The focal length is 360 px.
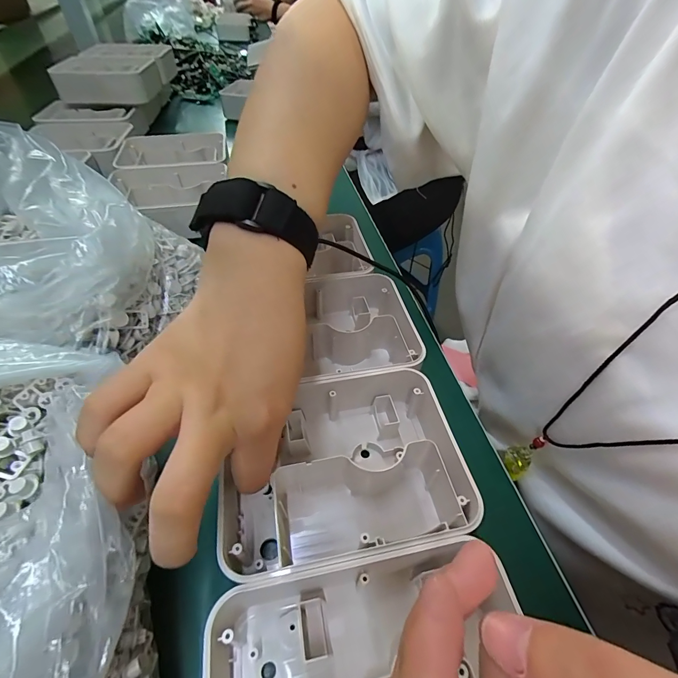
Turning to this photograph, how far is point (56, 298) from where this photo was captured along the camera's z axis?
0.639 ft

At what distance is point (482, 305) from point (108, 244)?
0.257 m

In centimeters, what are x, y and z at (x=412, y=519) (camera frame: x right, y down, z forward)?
(4.2, 10.2, 20.4)

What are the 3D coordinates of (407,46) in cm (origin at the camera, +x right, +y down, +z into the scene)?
(3.9, -16.8, 20.6)

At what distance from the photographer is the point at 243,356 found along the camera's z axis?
0.161m

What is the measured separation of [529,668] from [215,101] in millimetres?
844

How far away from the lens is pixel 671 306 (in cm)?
14.3

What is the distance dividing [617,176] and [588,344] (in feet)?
0.242

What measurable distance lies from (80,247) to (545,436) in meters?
0.279

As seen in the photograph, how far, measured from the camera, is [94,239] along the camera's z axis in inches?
8.01

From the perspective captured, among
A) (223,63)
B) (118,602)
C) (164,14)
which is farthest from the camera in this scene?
(164,14)

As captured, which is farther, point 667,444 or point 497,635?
point 667,444

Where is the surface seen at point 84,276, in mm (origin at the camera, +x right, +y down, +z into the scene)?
(-142, -35, 201)

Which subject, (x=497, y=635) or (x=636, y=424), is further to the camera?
(x=636, y=424)

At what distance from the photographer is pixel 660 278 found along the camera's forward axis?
0.475ft

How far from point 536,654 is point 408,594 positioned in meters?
0.113

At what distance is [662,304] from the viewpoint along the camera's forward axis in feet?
0.473

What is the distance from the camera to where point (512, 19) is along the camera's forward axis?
0.570 ft

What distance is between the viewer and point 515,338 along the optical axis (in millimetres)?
216

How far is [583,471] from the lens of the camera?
184 millimetres

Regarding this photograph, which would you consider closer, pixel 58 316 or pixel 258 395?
pixel 258 395

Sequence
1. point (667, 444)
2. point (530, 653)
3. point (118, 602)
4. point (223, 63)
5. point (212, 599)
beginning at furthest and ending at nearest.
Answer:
point (223, 63) > point (212, 599) > point (667, 444) > point (118, 602) > point (530, 653)

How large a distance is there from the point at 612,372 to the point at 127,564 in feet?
0.691
